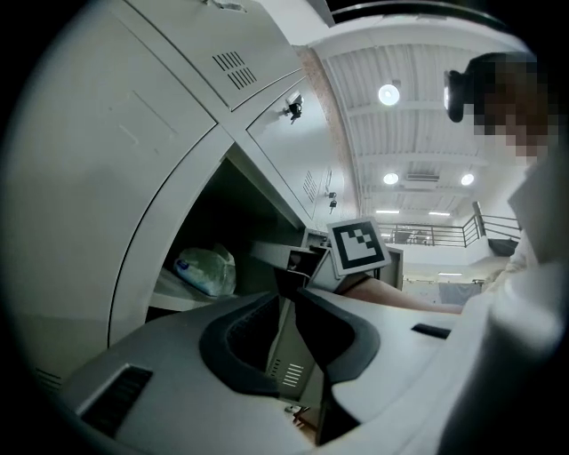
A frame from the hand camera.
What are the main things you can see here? Lockers, a plastic bag, gripper jaws, a square marker, a person, ceiling lights, a railing
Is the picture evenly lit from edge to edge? No, the corners are black and the locker interior is dark
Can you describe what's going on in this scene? A gripper with dark padded jaws is in front of a bank of pale metal lockers, one of which is open with a plastic bag inside. A person with a blurred face and dark headwear is at the right, and a black-and-white square marker is near the middle. Behind them is a bright indoor space with a high white ceiling, round lights and a railing.
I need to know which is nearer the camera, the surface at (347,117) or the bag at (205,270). bag at (205,270)
